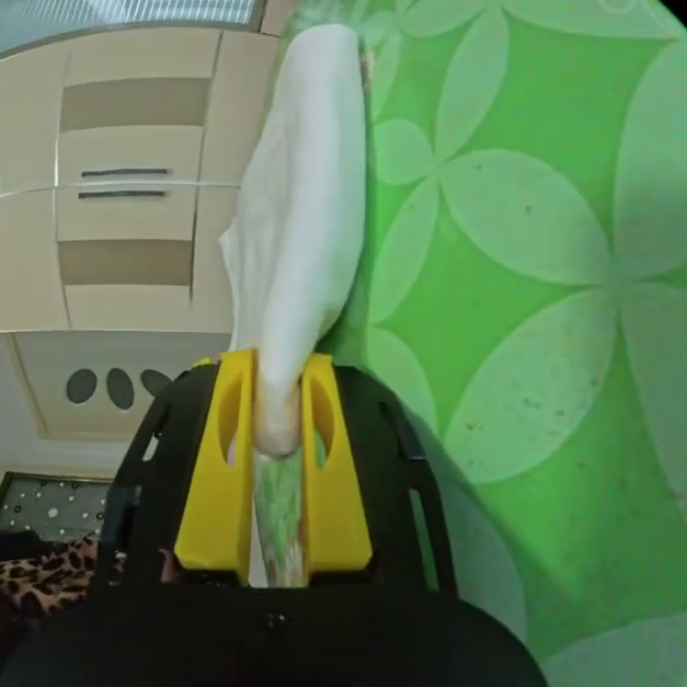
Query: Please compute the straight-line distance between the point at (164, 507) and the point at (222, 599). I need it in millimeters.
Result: 29 mm.
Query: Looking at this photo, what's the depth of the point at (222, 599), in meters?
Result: 0.038 m.
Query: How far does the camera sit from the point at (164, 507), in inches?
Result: 2.2 in.
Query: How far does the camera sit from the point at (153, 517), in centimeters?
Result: 5.3 cm.
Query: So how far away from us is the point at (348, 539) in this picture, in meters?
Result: 0.059 m.
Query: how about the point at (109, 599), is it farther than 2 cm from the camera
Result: Yes.
